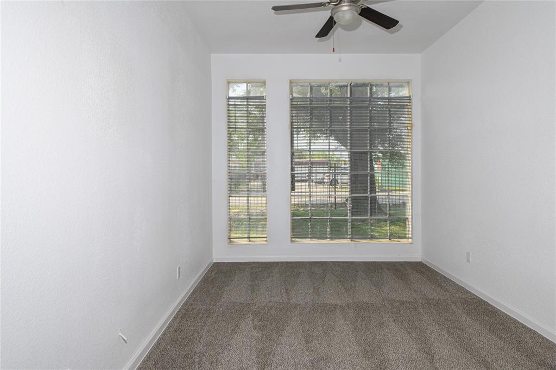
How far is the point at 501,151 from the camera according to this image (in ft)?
8.42

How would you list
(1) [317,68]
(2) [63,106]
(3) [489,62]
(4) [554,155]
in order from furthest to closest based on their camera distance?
(1) [317,68]
(3) [489,62]
(4) [554,155]
(2) [63,106]

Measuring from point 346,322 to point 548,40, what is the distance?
8.47 feet

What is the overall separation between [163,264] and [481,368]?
228cm

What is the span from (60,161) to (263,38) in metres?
2.93

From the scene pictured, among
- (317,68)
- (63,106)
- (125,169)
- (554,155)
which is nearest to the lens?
(63,106)

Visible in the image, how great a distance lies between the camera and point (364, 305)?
8.82 feet

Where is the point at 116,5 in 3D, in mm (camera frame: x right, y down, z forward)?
(-927, -1031, 1688)

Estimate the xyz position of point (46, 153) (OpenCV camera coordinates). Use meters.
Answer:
(-0.91, -0.12, 1.16)

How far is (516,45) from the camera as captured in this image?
2396mm

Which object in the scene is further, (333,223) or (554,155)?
(333,223)

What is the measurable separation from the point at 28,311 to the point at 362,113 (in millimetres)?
3980

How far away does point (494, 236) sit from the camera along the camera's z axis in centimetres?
268

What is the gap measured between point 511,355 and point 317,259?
7.77 feet

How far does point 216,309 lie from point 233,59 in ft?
10.4

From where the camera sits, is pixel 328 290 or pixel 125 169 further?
pixel 328 290

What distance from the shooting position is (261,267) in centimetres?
385

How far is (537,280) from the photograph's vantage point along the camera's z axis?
7.38 feet

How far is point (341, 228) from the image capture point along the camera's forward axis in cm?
415

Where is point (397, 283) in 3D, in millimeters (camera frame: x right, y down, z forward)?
(1315, 1079, 3232)

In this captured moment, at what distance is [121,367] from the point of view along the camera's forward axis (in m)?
1.70

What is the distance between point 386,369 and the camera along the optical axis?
1.81 metres

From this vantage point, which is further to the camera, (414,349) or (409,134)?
(409,134)
